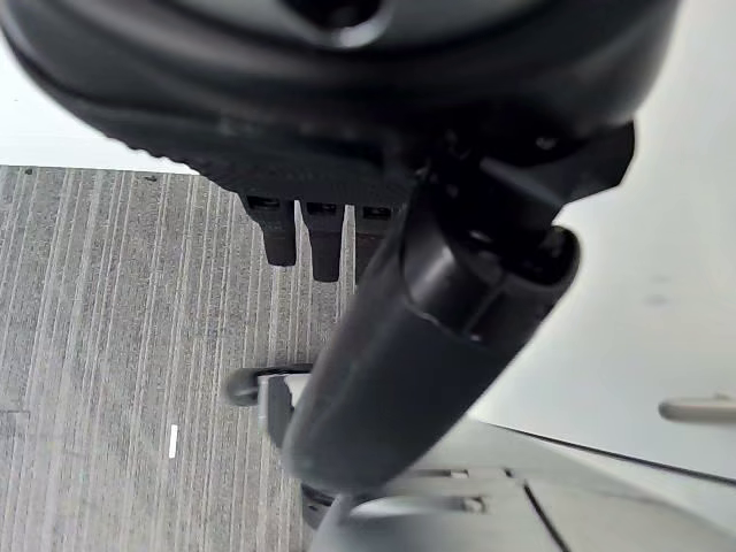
The range offset of pixel (191, 384) beyond pixel (405, 198) is 50.5cm.
The range from the camera to pixel (451, 460) is 8.7cm.
With pixel (582, 190) set to zero depth, pixel (442, 492) sits at 2.4cm.
The range from the camera to pixel (253, 462) is 55.1cm.
From the viewpoint of this photo, pixel (98, 444) is 53.7cm away.
